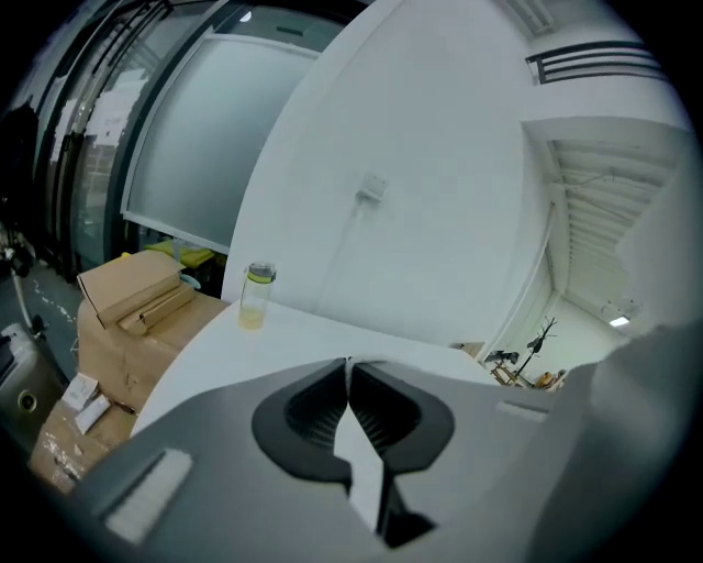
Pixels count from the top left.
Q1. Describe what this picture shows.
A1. A fisheye view looks past a gripper with black fingers toward a white table holding a clear bottle of yellowish liquid, with cardboard boxes to the left and a white wall behind.

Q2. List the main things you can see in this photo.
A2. gripper, bottle, white table, cardboard boxes, glass doors, white wall

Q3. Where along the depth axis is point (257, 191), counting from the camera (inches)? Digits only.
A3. 17.3

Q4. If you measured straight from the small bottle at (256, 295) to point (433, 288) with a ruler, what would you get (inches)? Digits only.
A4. 30.3

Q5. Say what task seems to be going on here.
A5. possibly reaching for the bottle

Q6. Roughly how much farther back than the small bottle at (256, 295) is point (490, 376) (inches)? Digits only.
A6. 10.0

